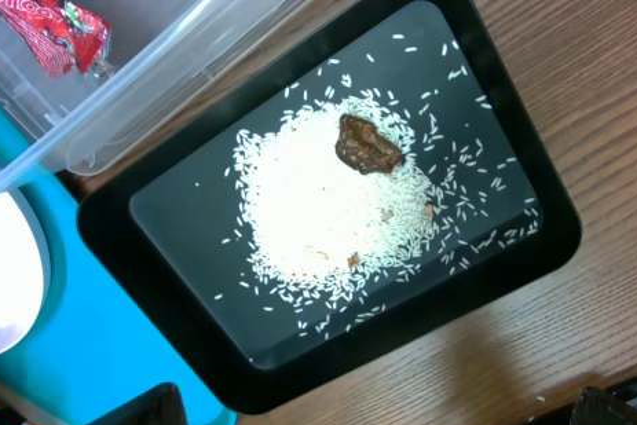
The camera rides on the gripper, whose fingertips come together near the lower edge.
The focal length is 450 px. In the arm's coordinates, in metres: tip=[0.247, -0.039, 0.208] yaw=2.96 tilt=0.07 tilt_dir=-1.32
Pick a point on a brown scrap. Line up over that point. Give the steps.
Brown scrap: pixel (366, 150)
Spot straight below the gripper: (388, 184)
Offset right in the image ≈ -0.013 m
Offset up in the image ≈ 0.025 m
Image right, in the arm's axes = (cos(yaw), sin(yaw)) = (cos(2.96), sin(2.96)) = (-0.984, 0.181)
Image up, in the arm's axes = (-sin(yaw), cos(yaw)) = (-0.181, -0.984)
Move = offset right · image right + offset up · image up = -0.013 · (-0.984, 0.181) + 0.025 · (-0.181, -0.984) = (0.008, -0.027) m
New position = tip + move = (0.247, -0.039) + (0.008, -0.027) = (0.255, -0.066) m
Distance to move = √(0.008² + (-0.027)²) = 0.028 m
Already lined up (within 0.02 m)? 0.028 ≥ 0.02, so no
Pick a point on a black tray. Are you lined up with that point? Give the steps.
Black tray: pixel (154, 220)
Spot straight below the gripper: (388, 184)
Offset right in the image ≈ -0.165 m
Offset up in the image ≈ -0.030 m
Image right, in the arm's axes = (cos(yaw), sin(yaw)) = (cos(2.96), sin(2.96)) = (-0.984, 0.181)
Image up, in the arm's axes = (-sin(yaw), cos(yaw)) = (-0.181, -0.984)
Move = offset right · image right + offset up · image up = -0.165 · (-0.984, 0.181) + (-0.030) · (-0.181, -0.984) = (0.168, 0.000) m
New position = tip + move = (0.247, -0.039) + (0.168, 0.000) = (0.415, -0.039) m
Distance to move = √(0.168² + 0.000²) = 0.168 m
Lined up (within 0.02 m)? 0.168 ≥ 0.02, so no
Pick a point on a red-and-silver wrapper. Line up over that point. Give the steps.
Red-and-silver wrapper: pixel (63, 32)
Spot straight below the gripper: (388, 184)
Offset right in the image ≈ -0.167 m
Offset up in the image ≈ 0.087 m
Image right, in the arm's axes = (cos(yaw), sin(yaw)) = (cos(2.96), sin(2.96)) = (-0.984, 0.181)
Image up, in the arm's axes = (-sin(yaw), cos(yaw)) = (-0.181, -0.984)
Move = offset right · image right + offset up · image up = -0.167 · (-0.984, 0.181) + 0.087 · (-0.181, -0.984) = (0.149, -0.116) m
New position = tip + move = (0.247, -0.039) + (0.149, -0.116) = (0.396, -0.155) m
Distance to move = √(0.149² + (-0.116)²) = 0.189 m
Already lined up (within 0.02 m)? 0.189 ≥ 0.02, so no
